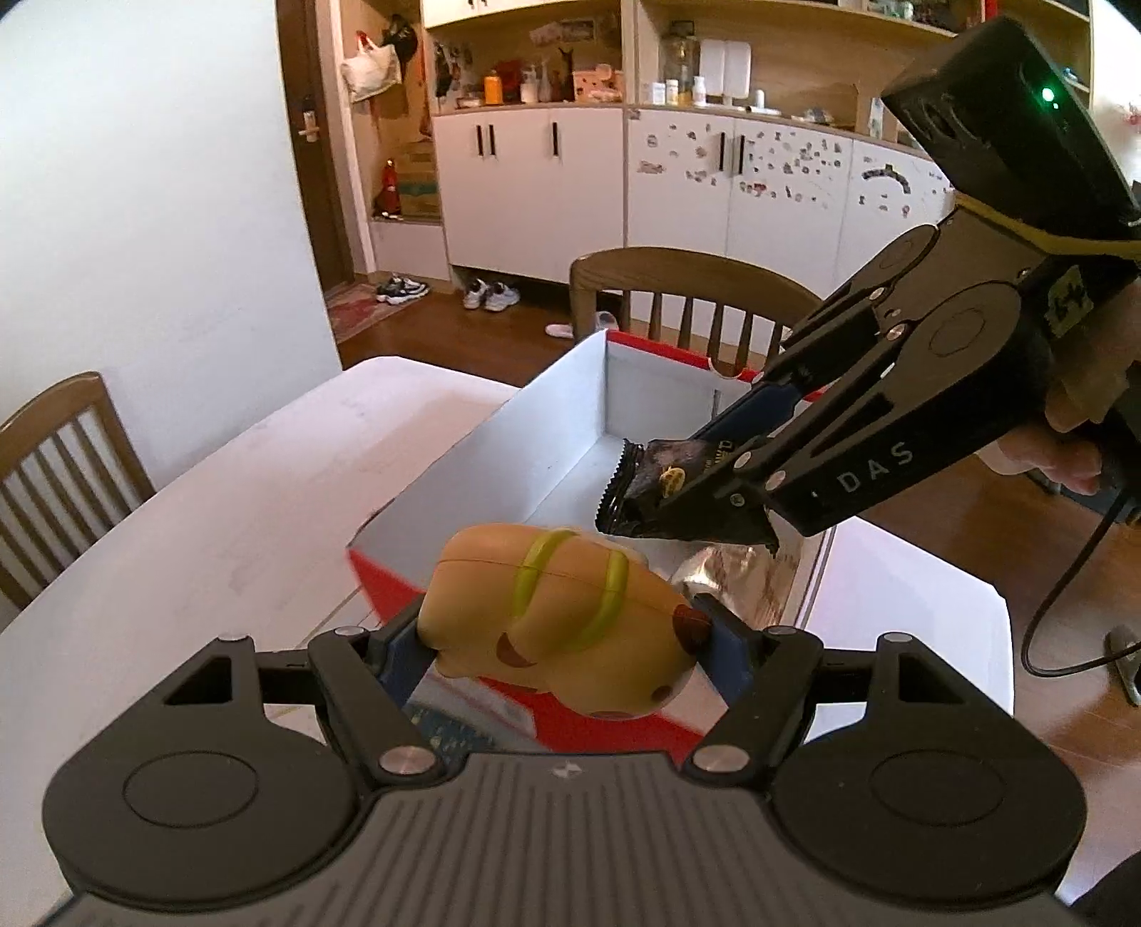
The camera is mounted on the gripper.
(1) Measure longest side of the yellow plush toy @ <564, 612>.
Solution: Around 6.7 centimetres
(2) Measure the width of the yellow plush toy @ <564, 612> from the image.
Solution: Around 4.0 centimetres
(3) From this vantage point, how far off is the yellow plush toy @ <564, 612>?
Solution: Around 11.8 centimetres
